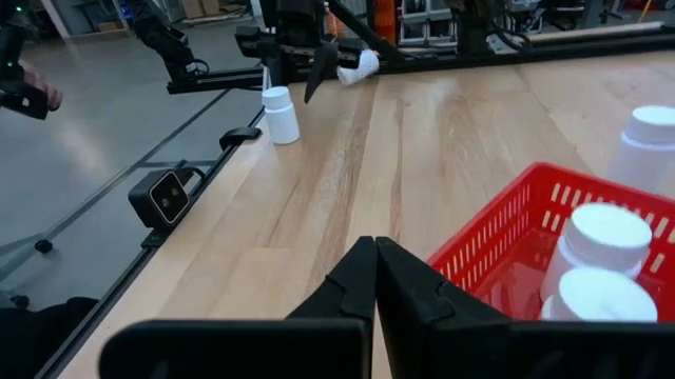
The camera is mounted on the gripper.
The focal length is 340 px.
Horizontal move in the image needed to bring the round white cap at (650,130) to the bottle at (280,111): left.
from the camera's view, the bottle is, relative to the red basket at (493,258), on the left.
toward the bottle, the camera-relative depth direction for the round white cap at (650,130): farther
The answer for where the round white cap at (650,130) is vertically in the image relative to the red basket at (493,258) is up.
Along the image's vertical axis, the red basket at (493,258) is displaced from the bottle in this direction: down.
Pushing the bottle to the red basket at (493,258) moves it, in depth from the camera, closer
